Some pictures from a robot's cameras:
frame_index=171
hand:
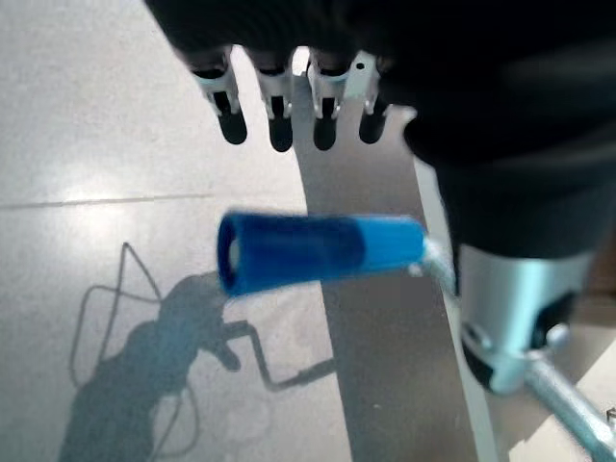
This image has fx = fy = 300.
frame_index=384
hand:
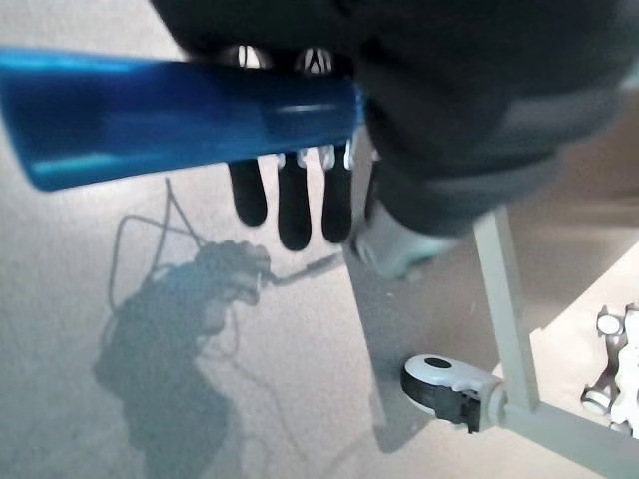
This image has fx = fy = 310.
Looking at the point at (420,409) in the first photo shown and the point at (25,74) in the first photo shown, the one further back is the point at (420,409) in the first photo shown.
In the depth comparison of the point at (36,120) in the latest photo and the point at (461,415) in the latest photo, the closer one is the point at (36,120) in the latest photo.
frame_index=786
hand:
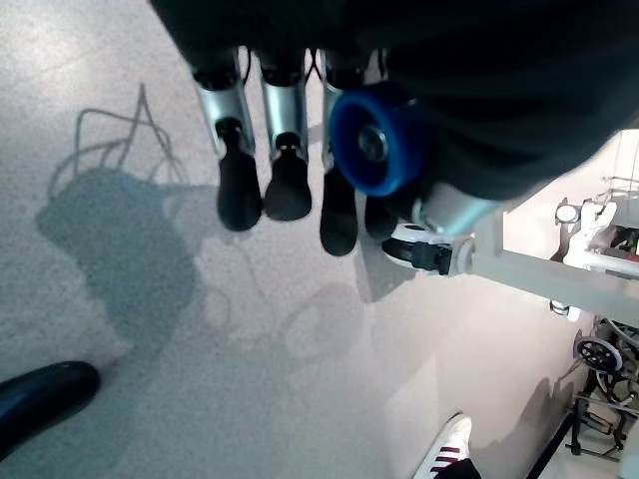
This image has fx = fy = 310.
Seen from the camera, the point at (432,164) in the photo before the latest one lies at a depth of 7 centimeters.
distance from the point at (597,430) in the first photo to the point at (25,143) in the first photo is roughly 53 centimeters
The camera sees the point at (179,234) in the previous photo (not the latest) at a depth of 38 centimeters.
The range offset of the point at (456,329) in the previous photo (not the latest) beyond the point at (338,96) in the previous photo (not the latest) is 52 centimeters.
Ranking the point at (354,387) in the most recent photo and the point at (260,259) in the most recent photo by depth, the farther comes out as the point at (354,387) in the most recent photo.
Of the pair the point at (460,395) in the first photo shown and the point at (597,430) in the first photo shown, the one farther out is the point at (460,395) in the first photo shown.
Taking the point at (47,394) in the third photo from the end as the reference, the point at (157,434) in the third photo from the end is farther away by 5 centimeters.
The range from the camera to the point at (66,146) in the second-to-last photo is 7 centimeters.
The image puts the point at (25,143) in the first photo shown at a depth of 33 centimeters.
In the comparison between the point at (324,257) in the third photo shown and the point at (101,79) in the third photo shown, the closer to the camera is the point at (101,79) in the third photo shown.
